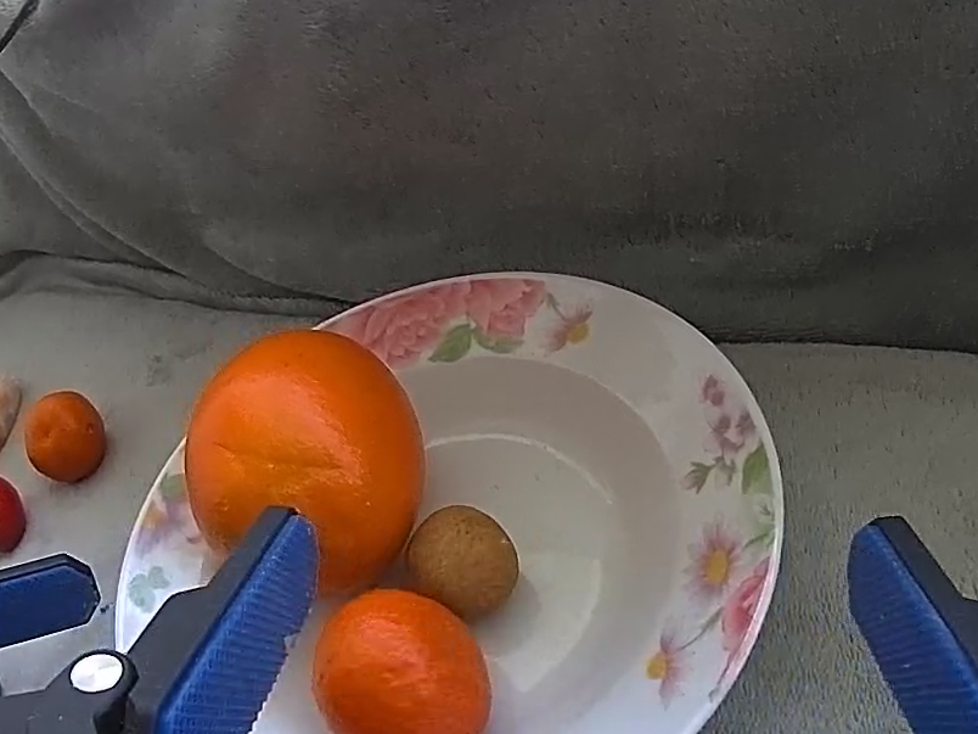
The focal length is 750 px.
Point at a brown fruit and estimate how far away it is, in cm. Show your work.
Location: (461, 558)
Edge pixels: (416, 530), (512, 590)
Size in pixels = sqrt((512 - 416)**2 + (590 - 530)**2) = 113 px
True size ~ 2.7 cm
Distance from the camera = focal length * true size / size in pixels = 750 * 2.7 / 113 = 17.9 cm
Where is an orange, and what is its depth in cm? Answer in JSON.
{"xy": [305, 425], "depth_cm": 16.0}
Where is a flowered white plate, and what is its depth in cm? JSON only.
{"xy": [575, 414], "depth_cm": 21.2}
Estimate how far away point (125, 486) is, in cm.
24.5
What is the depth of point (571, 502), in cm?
19.7
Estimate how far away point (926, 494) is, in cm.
17.9
